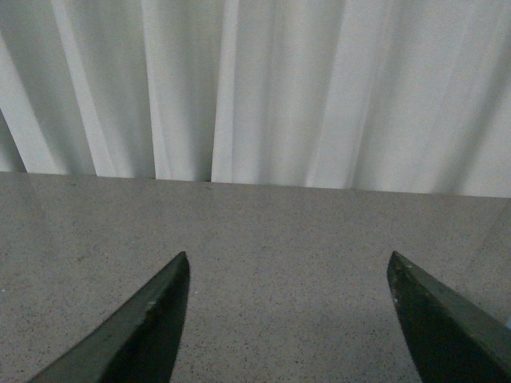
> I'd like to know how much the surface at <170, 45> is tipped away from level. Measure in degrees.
~85 degrees
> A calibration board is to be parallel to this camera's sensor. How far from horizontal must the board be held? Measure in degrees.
~61 degrees
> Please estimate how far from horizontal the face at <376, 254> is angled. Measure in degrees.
~0 degrees
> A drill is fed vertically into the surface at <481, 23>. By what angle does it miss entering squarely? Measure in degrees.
~86 degrees
